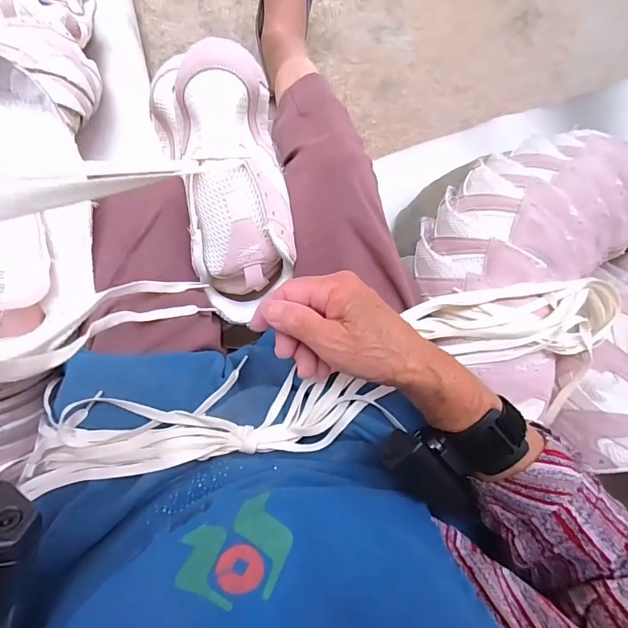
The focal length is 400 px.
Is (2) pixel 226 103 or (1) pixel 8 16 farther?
(1) pixel 8 16

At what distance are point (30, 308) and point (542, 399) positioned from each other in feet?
1.487

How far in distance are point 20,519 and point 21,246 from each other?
0.222 m

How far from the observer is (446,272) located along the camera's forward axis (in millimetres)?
374

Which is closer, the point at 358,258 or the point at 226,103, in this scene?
the point at 226,103

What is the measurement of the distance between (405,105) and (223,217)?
0.575m

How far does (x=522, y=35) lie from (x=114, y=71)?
0.751 m

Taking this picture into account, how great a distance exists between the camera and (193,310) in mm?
344

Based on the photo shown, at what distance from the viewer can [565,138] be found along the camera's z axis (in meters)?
0.416

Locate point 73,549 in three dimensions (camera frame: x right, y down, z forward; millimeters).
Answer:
(-172, 168, 283)

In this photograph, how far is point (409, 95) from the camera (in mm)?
753

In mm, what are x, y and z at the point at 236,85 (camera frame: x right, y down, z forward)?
(-59, -175, 309)

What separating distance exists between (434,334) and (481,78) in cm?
65.6

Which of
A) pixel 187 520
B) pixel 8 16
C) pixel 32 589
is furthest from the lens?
pixel 8 16

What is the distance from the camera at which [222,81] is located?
0.306 meters

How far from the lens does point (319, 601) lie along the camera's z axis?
196mm

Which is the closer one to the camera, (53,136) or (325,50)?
(53,136)

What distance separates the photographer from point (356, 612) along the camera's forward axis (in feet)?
0.620

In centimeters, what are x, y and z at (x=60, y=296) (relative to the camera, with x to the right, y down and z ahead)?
(-21.2, -1.5, 33.3)

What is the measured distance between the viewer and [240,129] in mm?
324

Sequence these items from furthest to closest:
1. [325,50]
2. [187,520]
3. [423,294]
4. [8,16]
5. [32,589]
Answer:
[325,50] → [8,16] → [423,294] → [32,589] → [187,520]

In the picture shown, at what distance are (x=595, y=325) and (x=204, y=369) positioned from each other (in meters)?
0.377

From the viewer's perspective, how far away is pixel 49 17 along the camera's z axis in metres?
0.543
